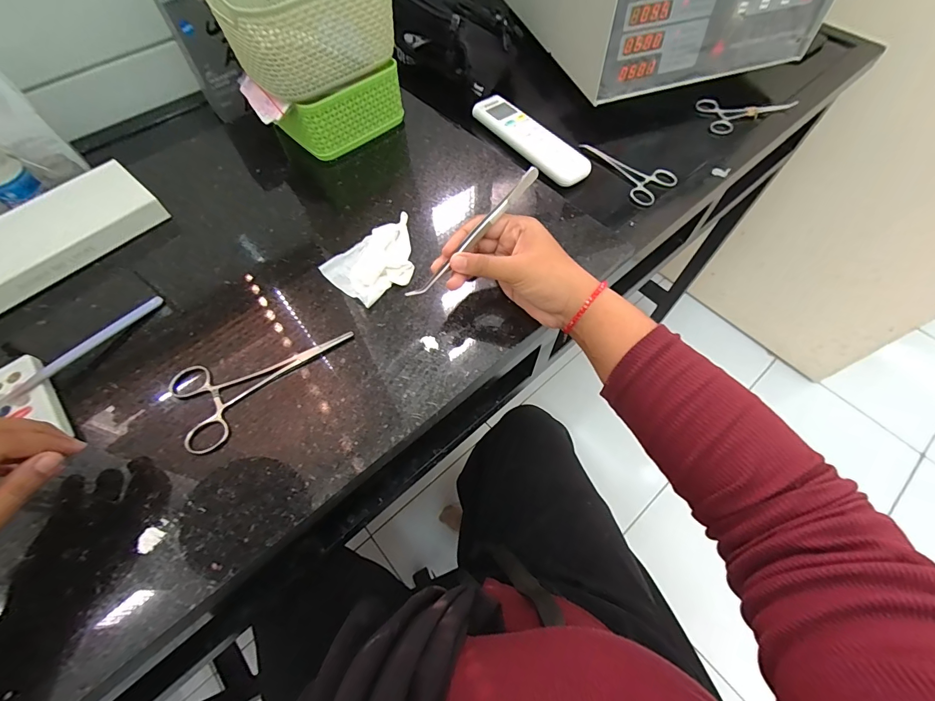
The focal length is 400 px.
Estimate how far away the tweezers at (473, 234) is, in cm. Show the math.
Edge pixels: (538, 170), (414, 296)
Physical span across the line of sight ≈ 14.3 cm
Apparent span = √((538 - 414)² + (296 - 170)²) = 177 px
Depth = focal length · physical span / apparent span = 400 · 14.3 / 177 = 32.3 cm
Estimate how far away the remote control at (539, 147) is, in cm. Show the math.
Edge pixels: (481, 100), (583, 180)
Physical span across the line of sight ≈ 16.2 cm
Apparent span = √((583 - 481)² + (180 - 100)²) = 130 px
Depth = focal length · physical span / apparent span = 400 · 16.2 / 130 = 49.8 cm
